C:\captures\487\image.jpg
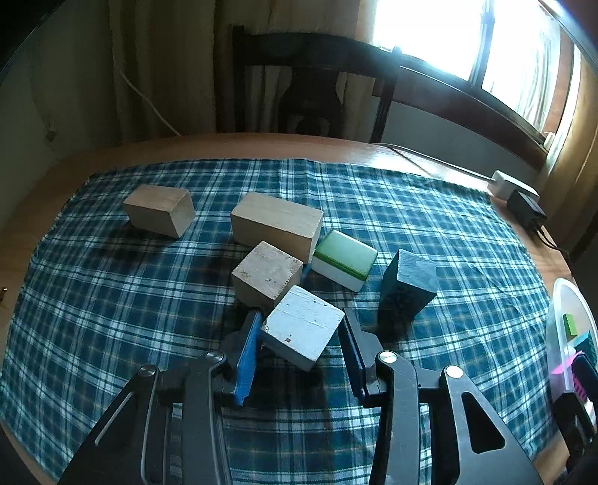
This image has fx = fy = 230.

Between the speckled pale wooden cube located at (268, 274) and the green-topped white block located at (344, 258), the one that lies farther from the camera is the green-topped white block.
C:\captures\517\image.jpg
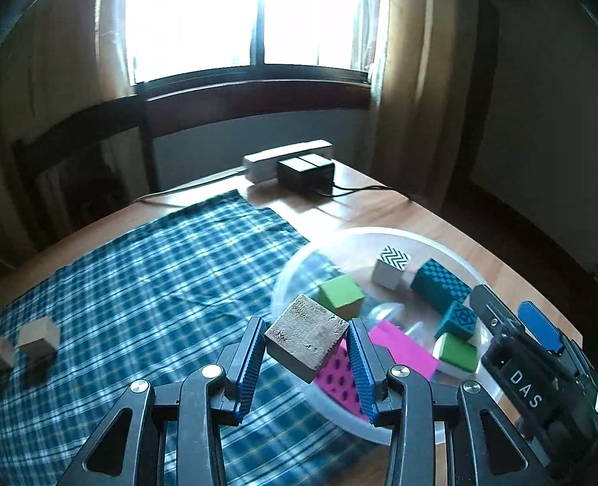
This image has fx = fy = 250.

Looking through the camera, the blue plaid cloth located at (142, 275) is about 24.6 centimeters away.
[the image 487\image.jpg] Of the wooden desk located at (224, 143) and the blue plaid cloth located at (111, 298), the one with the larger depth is the wooden desk.
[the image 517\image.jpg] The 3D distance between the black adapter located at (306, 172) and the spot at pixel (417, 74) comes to 80.6 centimeters.
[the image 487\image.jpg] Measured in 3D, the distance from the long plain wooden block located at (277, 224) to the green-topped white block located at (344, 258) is 5.0 centimeters.
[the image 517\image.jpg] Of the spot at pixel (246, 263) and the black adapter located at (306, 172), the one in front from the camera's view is the spot at pixel (246, 263).
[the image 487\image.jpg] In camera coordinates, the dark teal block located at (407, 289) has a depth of 12.9 centimeters.
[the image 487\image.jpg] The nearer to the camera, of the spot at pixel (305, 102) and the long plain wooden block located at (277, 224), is the long plain wooden block located at (277, 224).
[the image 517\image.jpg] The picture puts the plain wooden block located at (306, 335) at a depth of 10.8 centimeters.
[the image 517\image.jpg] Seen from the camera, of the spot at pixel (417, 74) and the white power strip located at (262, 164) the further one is the spot at pixel (417, 74).
